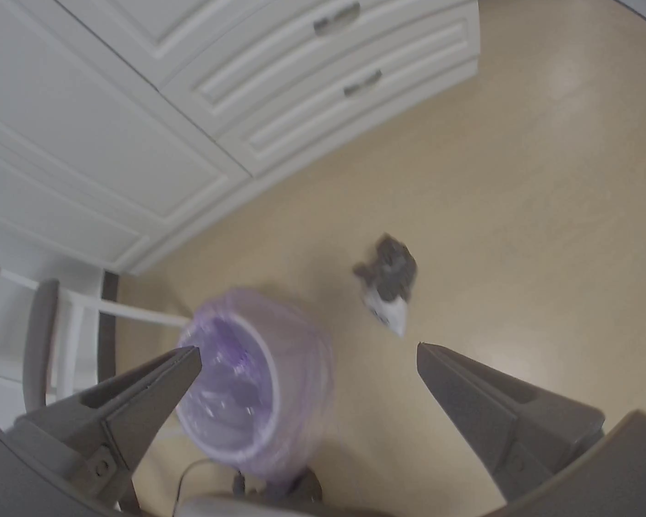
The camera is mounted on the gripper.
**Tell me the distance from the viewpoint to the spot at column 263, row 146.**
57.4 cm.

**If you measured from the camera, would the spot at column 217, row 321 or the spot at column 89, row 244 be closer?**
The spot at column 217, row 321.

**Distance of the spot at column 339, row 50 relative to the spot at column 263, row 146?**
30.5 cm.

**How far into the scene is the spot at column 307, row 100, counting from the camera?**
49.3 cm.

**Am I right that the spot at column 194, row 138 is closer to the camera than the spot at column 339, row 50, or not? (yes/no)**
No.

**What's the range from the camera to the spot at column 379, row 323?**
49.1 cm.

